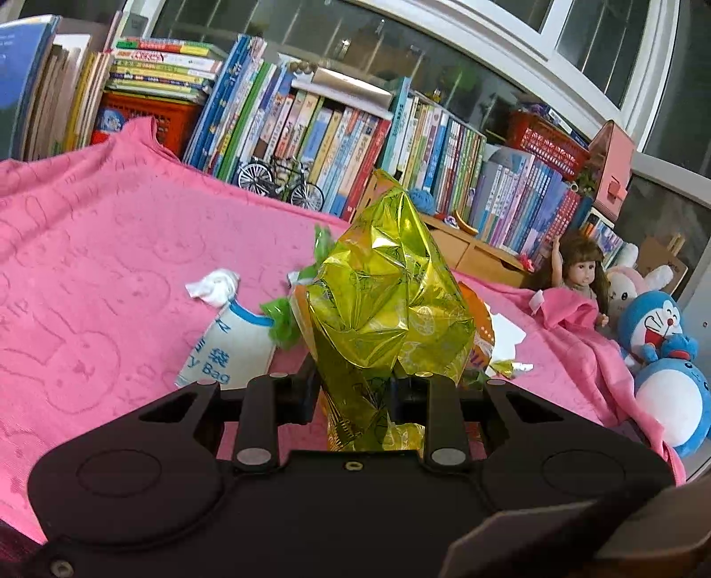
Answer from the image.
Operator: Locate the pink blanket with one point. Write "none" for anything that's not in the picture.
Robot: <89, 275>
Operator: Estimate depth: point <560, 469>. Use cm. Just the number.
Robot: 4.8
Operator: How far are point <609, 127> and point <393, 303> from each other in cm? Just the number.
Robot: 91.1
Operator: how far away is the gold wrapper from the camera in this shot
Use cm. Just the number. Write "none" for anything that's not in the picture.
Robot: 13.5
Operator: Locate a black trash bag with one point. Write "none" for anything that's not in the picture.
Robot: none
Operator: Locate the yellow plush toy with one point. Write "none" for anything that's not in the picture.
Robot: none
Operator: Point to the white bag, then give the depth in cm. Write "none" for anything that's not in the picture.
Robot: <226, 351>, 25.6cm
